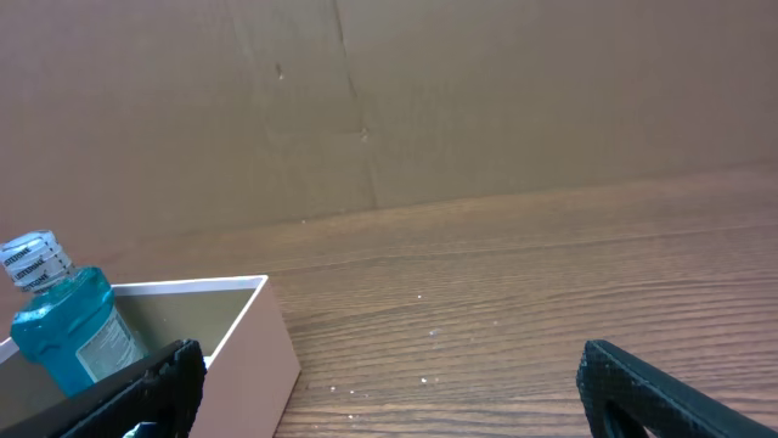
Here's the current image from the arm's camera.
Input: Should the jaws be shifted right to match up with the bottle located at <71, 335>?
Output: No
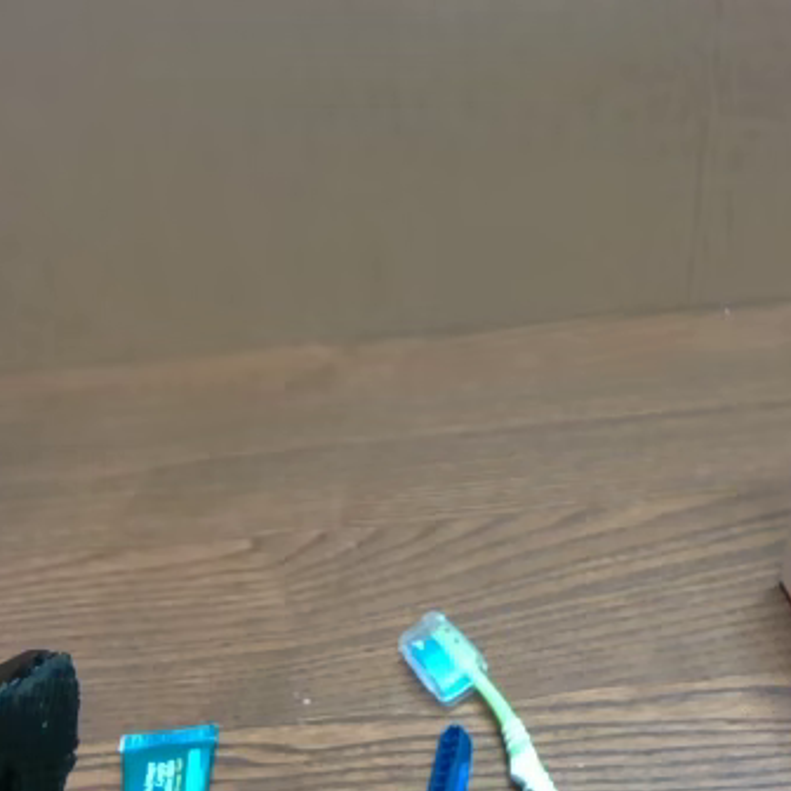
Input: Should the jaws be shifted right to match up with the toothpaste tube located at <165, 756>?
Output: No
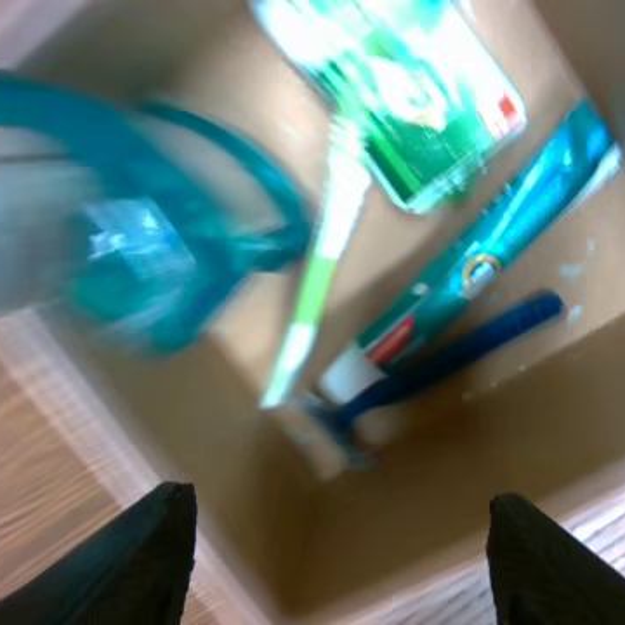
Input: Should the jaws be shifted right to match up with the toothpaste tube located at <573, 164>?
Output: Yes
